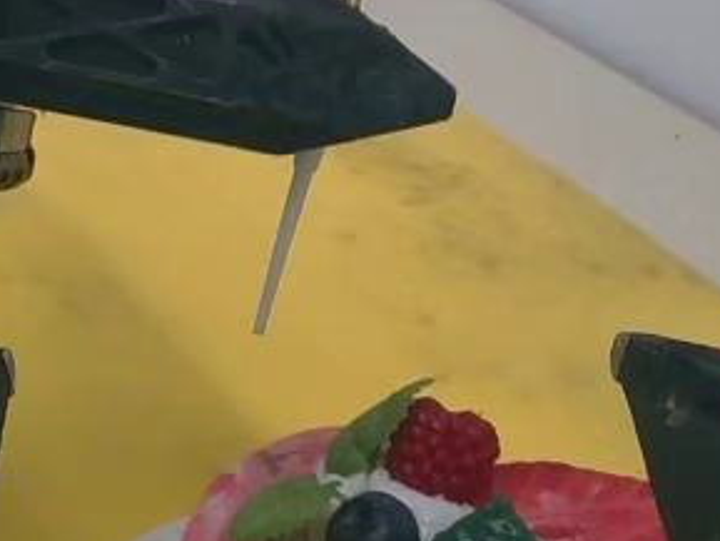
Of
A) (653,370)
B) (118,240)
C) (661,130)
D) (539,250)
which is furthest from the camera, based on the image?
(661,130)

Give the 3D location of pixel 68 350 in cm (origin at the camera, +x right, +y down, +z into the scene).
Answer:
(-8.8, 2.4, 28.8)

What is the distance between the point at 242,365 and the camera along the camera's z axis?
0.31m

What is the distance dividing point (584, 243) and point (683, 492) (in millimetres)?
357

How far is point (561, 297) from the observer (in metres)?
0.40

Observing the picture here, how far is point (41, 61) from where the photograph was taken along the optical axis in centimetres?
14.5

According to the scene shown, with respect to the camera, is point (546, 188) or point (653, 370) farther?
point (546, 188)

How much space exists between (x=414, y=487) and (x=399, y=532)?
12mm

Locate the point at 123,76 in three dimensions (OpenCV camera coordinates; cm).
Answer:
(-3.6, -3.0, 14.6)

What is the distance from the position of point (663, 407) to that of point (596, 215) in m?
0.38

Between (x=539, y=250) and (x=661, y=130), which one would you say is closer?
(x=539, y=250)

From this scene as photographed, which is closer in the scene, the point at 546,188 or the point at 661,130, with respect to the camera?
the point at 546,188

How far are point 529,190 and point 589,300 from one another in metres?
0.09

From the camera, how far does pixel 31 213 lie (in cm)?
34.3

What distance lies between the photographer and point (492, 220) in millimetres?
440

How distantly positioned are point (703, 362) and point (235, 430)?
0.20 meters

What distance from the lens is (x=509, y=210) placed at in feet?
1.48

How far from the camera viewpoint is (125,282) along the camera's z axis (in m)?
0.33

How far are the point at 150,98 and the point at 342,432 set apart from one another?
0.225ft

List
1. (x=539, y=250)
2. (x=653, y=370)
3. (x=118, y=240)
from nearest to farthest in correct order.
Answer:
(x=653, y=370)
(x=118, y=240)
(x=539, y=250)

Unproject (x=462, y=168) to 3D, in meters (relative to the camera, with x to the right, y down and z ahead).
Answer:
(0.047, -0.049, 0.476)

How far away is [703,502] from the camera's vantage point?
0.302 feet

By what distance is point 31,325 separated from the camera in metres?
0.29
